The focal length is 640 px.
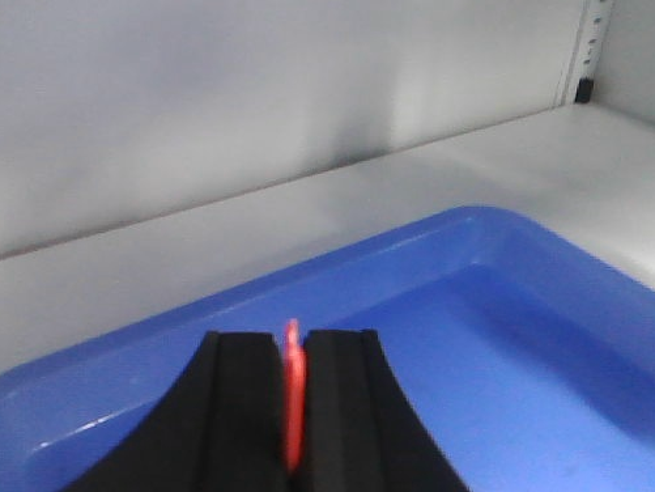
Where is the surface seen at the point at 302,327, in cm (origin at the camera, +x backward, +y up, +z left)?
(-33.9, -4.3, 1.3)

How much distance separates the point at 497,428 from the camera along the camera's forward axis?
0.298m

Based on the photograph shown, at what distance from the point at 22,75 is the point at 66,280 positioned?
0.398 feet

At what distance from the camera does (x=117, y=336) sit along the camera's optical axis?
0.291m

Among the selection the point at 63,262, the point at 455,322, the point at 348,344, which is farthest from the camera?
the point at 63,262

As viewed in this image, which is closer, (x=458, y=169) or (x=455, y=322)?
(x=455, y=322)

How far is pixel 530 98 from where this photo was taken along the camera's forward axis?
2.016 ft

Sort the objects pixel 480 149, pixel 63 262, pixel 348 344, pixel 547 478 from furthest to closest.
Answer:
pixel 480 149 → pixel 63 262 → pixel 547 478 → pixel 348 344

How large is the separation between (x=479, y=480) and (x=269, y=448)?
0.701 feet

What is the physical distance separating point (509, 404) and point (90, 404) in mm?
191

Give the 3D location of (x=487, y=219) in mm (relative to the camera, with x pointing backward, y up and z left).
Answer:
(-396, 16, -97)

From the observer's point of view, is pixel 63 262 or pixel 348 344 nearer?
pixel 348 344

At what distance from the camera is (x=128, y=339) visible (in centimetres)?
29.0

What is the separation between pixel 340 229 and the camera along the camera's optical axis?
436 mm

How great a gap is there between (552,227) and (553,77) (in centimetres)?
22.9

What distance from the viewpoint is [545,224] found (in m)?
0.456

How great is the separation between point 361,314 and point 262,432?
0.883ft

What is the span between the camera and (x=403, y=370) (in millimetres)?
323

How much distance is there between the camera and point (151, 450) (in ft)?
0.259

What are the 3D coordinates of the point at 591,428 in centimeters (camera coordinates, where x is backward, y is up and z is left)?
(-30.2, -8.2, -11.8)

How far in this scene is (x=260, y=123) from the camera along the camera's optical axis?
459mm

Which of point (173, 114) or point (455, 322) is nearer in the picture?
point (455, 322)

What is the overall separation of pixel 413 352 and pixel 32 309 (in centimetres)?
21.1
